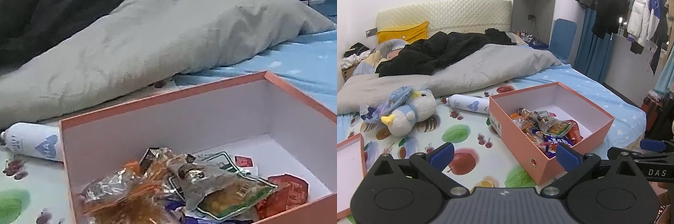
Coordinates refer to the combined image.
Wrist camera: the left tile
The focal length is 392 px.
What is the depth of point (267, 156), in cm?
60.4
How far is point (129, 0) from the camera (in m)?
1.04
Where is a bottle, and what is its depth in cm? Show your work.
Position in the image: (34, 143)
Edges: (30, 157), (35, 123)
Apparent size = sqrt((35 - 30)**2 + (157 - 123)**2) = 34 px
Real size ~ 5.9 cm
Depth = focal length * real size / apparent size = 392 * 5.9 / 34 = 68.0 cm
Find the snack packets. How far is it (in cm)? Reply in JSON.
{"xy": [180, 198], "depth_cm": 52.7}
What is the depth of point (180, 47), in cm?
81.3
